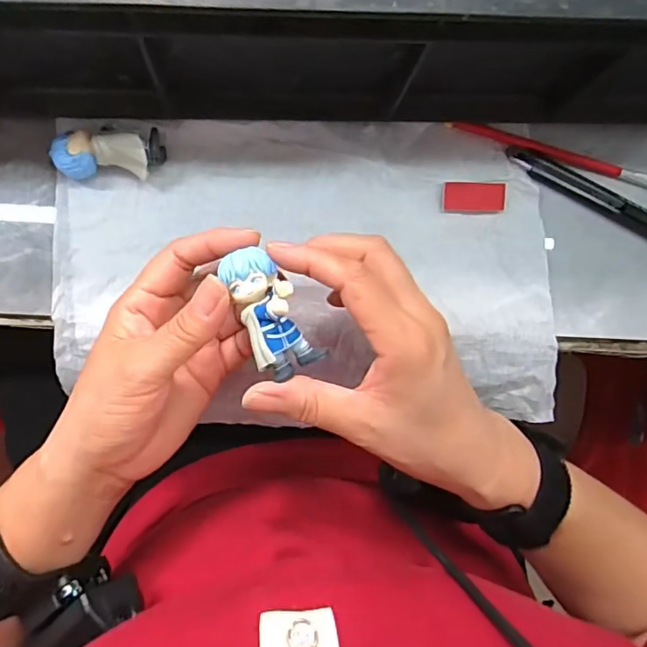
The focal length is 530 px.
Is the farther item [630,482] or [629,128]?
[630,482]

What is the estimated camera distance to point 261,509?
315 mm

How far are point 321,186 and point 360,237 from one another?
8.8 cm

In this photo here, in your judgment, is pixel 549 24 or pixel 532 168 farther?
pixel 532 168

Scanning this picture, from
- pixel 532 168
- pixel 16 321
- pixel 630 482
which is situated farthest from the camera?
pixel 630 482

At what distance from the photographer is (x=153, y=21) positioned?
0.205 m

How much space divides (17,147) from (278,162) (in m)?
0.154

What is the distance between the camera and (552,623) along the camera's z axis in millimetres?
231

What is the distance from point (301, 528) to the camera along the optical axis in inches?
11.71

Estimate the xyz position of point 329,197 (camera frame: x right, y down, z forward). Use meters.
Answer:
(0.004, -0.077, 0.318)

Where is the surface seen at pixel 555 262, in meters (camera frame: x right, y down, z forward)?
(0.143, -0.039, 0.332)

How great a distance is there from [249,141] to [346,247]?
0.382 feet

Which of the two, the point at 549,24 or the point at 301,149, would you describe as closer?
the point at 549,24

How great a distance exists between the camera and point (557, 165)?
337 mm

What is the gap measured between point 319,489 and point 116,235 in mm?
195

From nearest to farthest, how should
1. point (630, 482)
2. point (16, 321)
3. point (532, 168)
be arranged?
point (16, 321) → point (532, 168) → point (630, 482)

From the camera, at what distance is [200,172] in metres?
0.310

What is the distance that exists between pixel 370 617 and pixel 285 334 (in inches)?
4.72

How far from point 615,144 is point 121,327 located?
0.319 meters

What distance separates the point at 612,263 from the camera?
13.30 inches

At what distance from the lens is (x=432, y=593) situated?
9.25 inches

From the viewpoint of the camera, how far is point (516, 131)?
13.19 inches

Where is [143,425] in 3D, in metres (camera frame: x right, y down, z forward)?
(-0.080, 0.045, 0.235)
